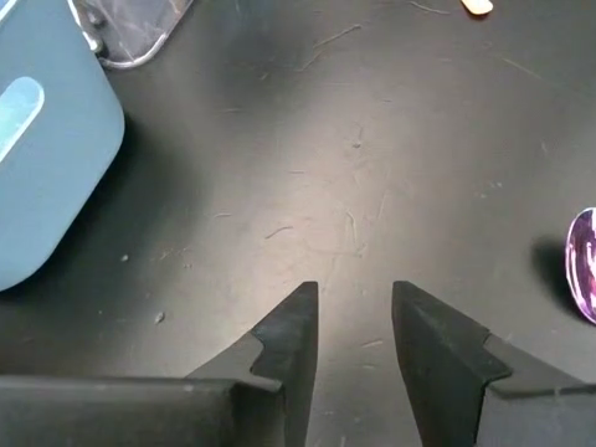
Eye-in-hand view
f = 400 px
### How far does pixel (375, 217) sit from pixel (586, 335) (millimeters)?
134 mm

### Where along the depth axis is pixel (375, 217), counting from the camera (millimeters)?
247 mm

### Where along the depth axis is pixel (586, 335), counting from the camera (millimeters)?
213 mm

### Please tell me the depth of pixel (209, 261) as seen from the camera. Report lengths in millimeters.
246 mm

### Is the separation between pixel (379, 184) and the camera under 400 mm?
Yes

### Looking at this photo, what's the depth of pixel (149, 80) (millimeters)?
296 mm

### Work out how far pixel (339, 174) is from the camera's viewpoint. Report lengths in millimeters.
259 mm

### Not the pixel distance, the real one: how far is pixel (339, 174) from pixel (379, 184) (millimeters)?
26 mm

